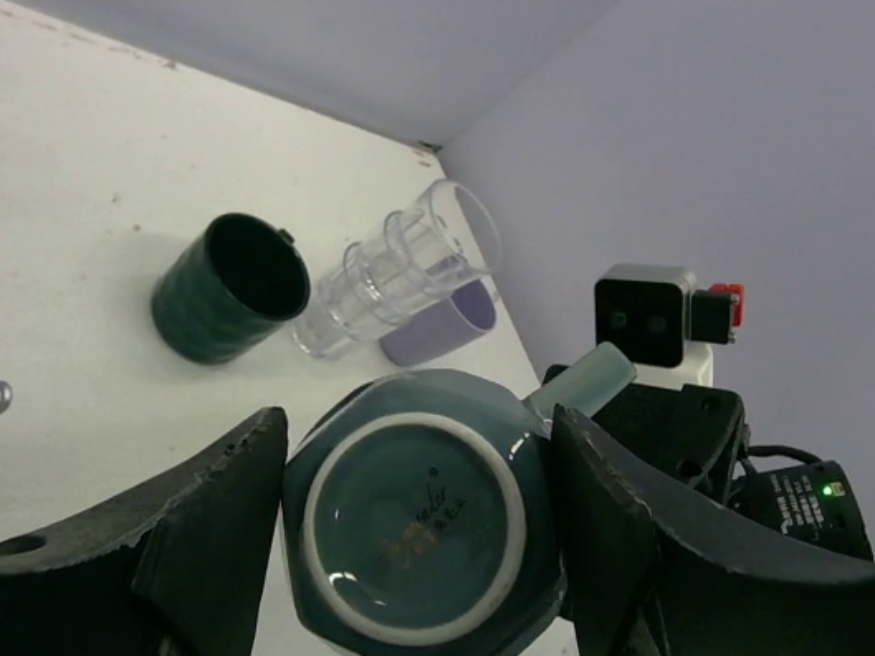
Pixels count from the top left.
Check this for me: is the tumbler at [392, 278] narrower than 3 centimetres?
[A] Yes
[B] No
[B] No
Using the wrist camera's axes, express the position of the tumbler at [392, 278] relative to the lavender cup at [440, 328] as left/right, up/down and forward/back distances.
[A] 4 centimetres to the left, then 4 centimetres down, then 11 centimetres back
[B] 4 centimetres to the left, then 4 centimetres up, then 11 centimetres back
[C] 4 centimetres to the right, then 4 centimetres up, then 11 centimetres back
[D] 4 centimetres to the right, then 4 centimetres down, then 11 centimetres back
[B] 4 centimetres to the left, then 4 centimetres up, then 11 centimetres back
